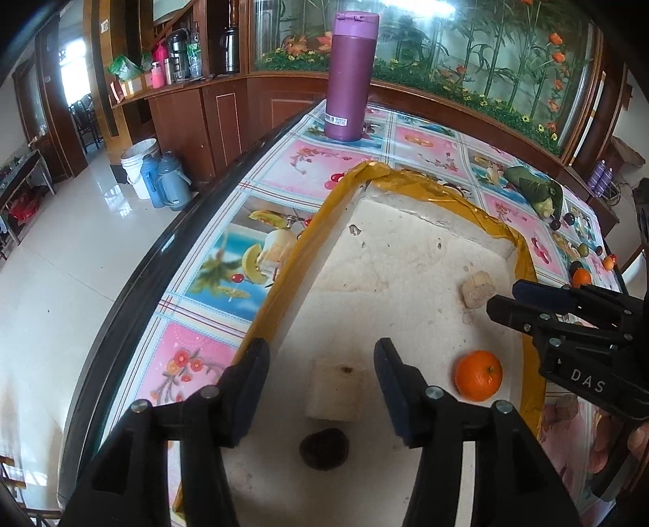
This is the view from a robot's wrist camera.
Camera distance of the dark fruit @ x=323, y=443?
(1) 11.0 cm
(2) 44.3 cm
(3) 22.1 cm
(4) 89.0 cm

(1) 11.0 cm

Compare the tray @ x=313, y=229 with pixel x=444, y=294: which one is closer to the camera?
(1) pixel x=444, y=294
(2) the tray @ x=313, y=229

(2) the tray @ x=313, y=229

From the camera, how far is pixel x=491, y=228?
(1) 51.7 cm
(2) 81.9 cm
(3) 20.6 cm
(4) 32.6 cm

(3) 20.6 cm

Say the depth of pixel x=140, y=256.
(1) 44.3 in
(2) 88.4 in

(1) 44.3 in

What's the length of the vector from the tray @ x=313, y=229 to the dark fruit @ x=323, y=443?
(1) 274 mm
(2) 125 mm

(2) 125 mm

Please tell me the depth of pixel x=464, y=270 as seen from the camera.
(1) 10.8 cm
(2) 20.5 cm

(2) 20.5 cm

